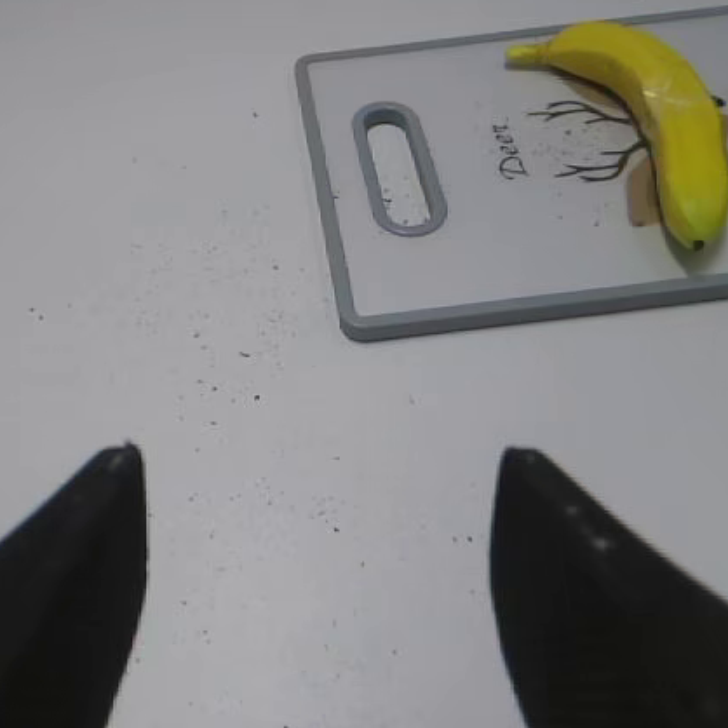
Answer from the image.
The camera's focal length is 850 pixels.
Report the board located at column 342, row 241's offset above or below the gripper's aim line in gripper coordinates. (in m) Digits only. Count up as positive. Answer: -0.064
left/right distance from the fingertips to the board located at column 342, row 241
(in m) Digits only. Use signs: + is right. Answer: 0.017
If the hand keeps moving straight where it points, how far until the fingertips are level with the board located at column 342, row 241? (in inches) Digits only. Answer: 13.0
